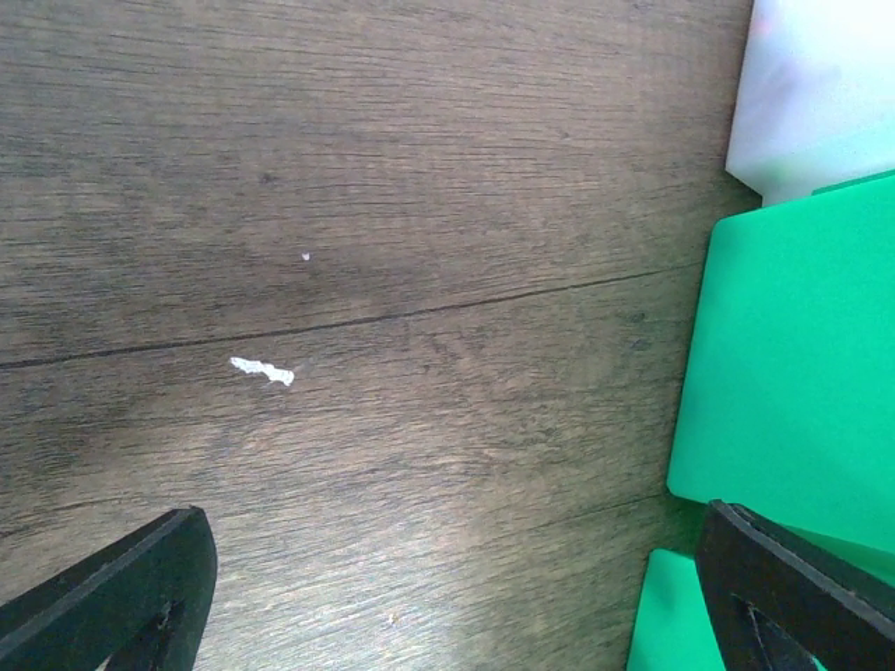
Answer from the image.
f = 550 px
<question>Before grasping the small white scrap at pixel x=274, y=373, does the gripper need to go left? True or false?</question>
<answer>True</answer>
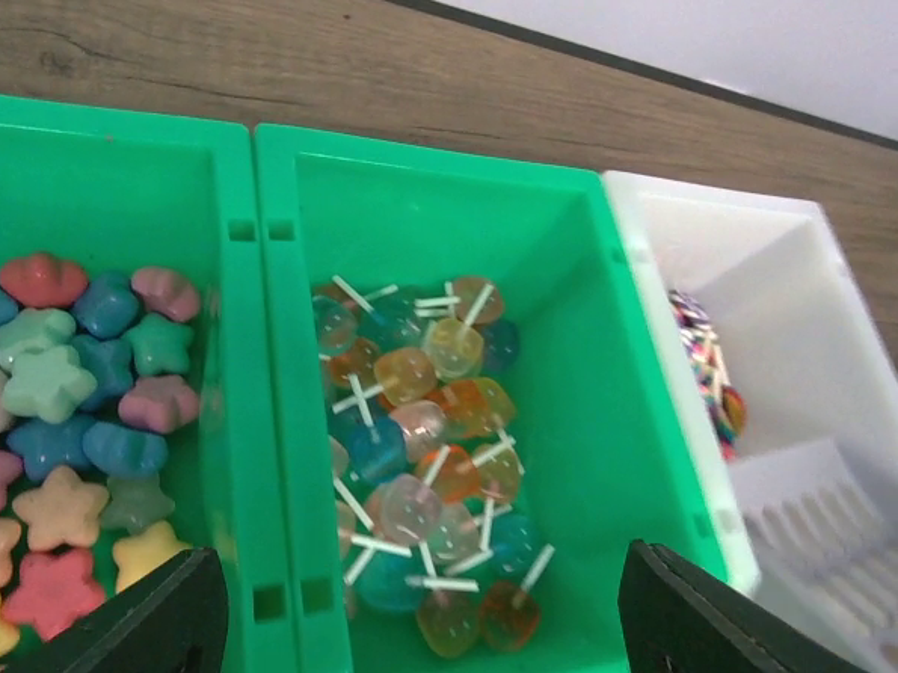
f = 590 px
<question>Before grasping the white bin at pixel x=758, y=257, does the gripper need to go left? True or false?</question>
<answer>False</answer>
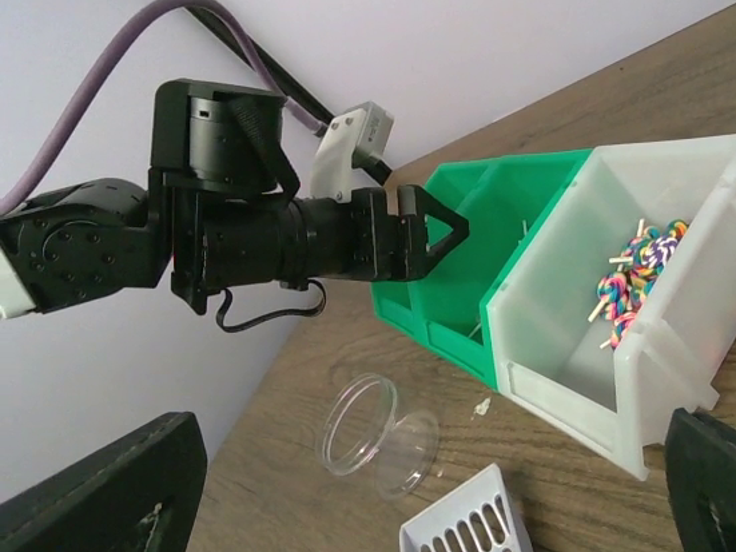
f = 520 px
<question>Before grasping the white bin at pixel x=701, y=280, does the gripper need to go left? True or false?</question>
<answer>False</answer>
